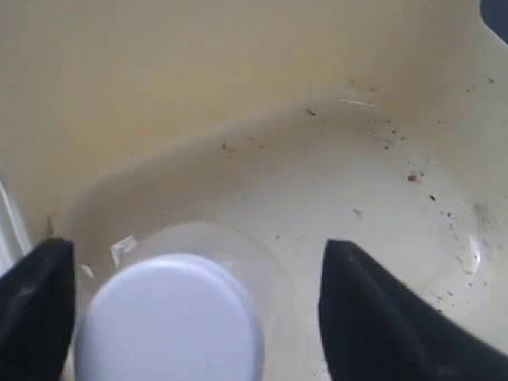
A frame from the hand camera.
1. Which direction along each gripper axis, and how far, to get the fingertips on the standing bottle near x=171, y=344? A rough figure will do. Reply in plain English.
To get to the standing bottle near x=171, y=344: 1 centimetre left, 0 centimetres down and 2 centimetres back.
